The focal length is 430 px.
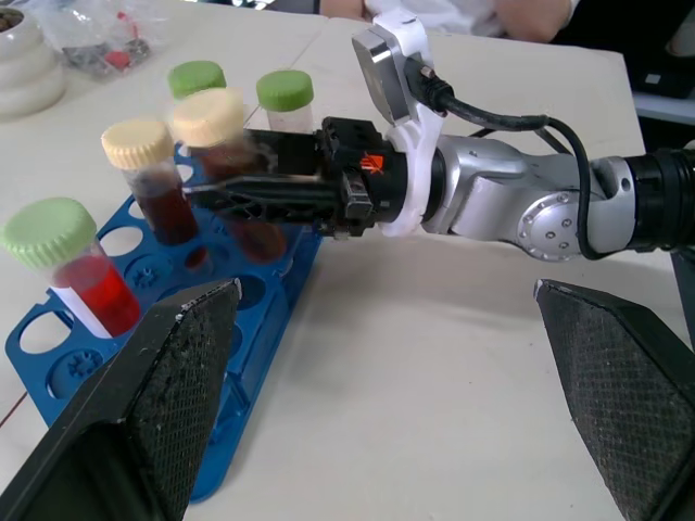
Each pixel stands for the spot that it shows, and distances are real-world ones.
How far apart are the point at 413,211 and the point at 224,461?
16.7cm

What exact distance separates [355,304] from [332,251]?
5.2 centimetres

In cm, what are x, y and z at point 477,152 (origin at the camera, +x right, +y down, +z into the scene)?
(7.2, -6.2, 23.9)

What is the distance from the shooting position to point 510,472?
0.754 ft

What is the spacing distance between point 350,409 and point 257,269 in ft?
0.32

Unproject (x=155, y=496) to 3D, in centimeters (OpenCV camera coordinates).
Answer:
(-2.8, 3.4, 6.3)

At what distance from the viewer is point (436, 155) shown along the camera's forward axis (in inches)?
9.33

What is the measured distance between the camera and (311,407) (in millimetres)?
252

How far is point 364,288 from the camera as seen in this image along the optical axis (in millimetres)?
308

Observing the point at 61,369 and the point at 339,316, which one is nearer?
the point at 61,369

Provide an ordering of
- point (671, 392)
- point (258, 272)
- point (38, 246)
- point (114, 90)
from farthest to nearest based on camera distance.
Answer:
point (114, 90), point (258, 272), point (38, 246), point (671, 392)

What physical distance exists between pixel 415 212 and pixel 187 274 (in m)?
0.14

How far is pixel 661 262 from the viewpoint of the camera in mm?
324

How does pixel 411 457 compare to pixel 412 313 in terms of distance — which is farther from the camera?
pixel 412 313

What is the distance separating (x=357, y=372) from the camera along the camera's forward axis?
0.27m

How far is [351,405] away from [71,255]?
0.16 metres

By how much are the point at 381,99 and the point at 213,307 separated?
0.17m

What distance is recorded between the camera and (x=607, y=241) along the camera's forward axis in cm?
24.6

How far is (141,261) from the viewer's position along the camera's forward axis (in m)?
0.27

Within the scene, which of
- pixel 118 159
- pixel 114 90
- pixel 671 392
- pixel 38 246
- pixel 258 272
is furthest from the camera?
pixel 114 90

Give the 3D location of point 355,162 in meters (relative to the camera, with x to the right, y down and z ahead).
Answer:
(0.005, -0.052, 0.222)

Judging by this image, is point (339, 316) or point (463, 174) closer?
point (463, 174)

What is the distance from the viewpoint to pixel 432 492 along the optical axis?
0.22m
